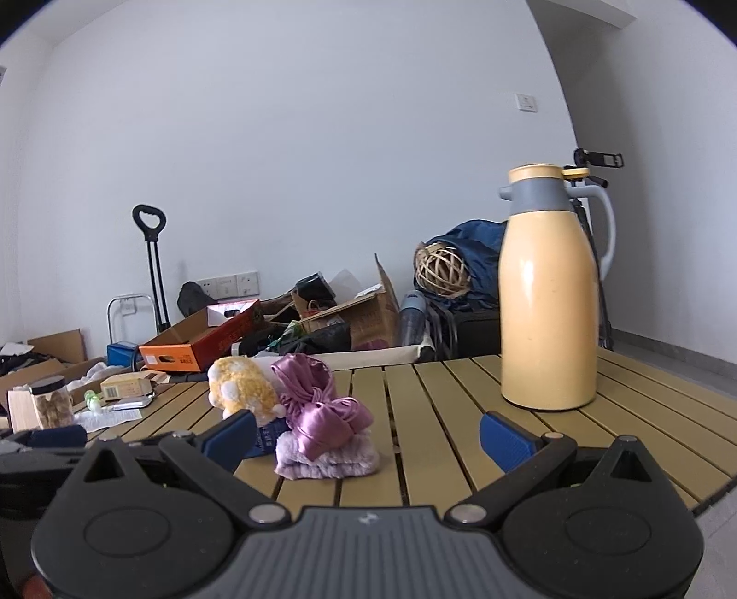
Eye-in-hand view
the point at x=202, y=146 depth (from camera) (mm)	1133
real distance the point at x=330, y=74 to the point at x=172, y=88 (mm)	743
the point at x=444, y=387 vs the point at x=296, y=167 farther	point at x=296, y=167
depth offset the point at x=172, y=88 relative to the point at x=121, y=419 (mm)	581
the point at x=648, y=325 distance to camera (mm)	1895
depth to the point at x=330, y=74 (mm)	1101
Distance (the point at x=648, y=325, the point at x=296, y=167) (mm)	2488
